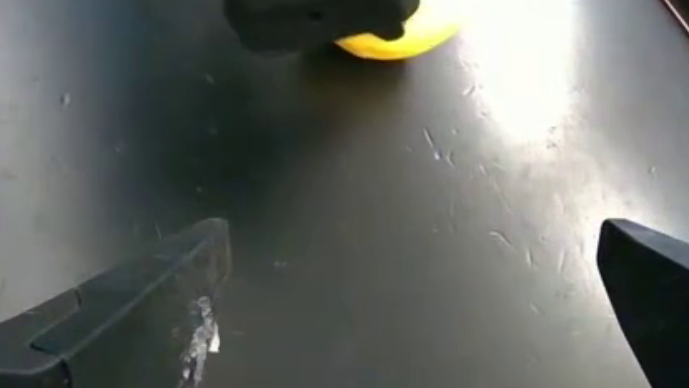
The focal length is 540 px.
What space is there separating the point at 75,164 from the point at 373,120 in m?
0.14

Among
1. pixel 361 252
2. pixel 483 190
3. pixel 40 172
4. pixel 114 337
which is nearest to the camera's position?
pixel 114 337

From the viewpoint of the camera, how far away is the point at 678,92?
16.08 inches

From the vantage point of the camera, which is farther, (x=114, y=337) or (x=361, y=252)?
(x=361, y=252)

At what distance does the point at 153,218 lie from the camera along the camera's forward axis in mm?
226

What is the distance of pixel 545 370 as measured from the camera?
0.26 meters

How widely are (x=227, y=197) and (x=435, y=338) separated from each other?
112 mm

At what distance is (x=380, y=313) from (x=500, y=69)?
0.19 meters

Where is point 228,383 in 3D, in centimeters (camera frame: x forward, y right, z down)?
(20.9, -4.3, 7.0)

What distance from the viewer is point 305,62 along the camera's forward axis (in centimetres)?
29.0

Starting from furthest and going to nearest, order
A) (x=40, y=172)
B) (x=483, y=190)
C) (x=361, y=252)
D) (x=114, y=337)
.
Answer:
(x=483, y=190), (x=361, y=252), (x=40, y=172), (x=114, y=337)

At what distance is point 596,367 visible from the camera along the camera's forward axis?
26.8cm

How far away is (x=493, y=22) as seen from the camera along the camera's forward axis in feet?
1.19

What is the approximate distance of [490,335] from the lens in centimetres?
25.5

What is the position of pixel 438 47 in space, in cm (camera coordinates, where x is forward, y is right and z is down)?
(33.1, 5.9, -9.2)

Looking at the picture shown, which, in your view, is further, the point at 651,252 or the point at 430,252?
the point at 430,252

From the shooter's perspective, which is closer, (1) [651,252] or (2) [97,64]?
(1) [651,252]

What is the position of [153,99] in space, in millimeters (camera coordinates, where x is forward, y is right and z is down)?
(249, -86, -44)

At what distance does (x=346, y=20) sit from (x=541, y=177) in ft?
0.61

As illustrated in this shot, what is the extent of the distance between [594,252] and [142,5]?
27.7 cm

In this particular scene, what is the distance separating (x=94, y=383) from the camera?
0.220 ft

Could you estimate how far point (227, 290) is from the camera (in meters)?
0.22

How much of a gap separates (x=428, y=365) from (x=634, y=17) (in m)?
0.37
